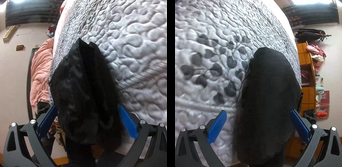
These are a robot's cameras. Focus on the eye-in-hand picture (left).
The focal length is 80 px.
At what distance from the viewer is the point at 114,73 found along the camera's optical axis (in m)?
0.122

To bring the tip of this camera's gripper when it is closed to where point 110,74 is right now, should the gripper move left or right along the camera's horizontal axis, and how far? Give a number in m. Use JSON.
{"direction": "right", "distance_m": 0.036}

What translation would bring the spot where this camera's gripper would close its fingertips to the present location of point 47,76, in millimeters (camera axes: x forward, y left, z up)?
(826, 473, 129)

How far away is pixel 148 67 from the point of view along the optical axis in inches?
2.75

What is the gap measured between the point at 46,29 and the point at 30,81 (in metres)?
2.050

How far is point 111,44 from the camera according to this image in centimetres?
11.8

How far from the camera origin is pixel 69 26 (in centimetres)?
35.0

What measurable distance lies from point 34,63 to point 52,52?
1.257 ft

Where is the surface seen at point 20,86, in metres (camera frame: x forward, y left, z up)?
(1.359, 1.428, -0.066)

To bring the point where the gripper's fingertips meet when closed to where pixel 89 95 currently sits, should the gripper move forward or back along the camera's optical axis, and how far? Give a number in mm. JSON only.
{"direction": "back", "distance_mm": 24}

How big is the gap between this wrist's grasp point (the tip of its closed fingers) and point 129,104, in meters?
0.068

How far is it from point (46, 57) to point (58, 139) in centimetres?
141.8

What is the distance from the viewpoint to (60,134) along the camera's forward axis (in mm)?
1083

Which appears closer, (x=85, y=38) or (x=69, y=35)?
(x=85, y=38)

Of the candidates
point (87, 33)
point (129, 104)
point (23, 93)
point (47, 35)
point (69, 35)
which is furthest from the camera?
point (47, 35)

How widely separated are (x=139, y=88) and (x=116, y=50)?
6.9 centimetres

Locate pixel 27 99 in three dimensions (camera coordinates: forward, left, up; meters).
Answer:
(1.332, 1.196, -0.327)

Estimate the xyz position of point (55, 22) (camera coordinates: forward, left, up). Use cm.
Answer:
(226.4, 110.9, 234.8)

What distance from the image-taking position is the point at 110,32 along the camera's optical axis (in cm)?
11.5

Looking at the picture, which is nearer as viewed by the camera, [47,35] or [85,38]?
[85,38]

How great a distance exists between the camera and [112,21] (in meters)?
0.099

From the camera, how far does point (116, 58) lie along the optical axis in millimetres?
115

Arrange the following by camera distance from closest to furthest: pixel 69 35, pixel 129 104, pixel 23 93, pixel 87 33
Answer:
pixel 129 104, pixel 87 33, pixel 69 35, pixel 23 93

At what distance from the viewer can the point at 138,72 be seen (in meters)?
0.083

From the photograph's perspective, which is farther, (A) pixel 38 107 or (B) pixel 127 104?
(A) pixel 38 107

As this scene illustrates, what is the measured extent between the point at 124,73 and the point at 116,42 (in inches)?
2.06

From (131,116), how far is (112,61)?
90 mm
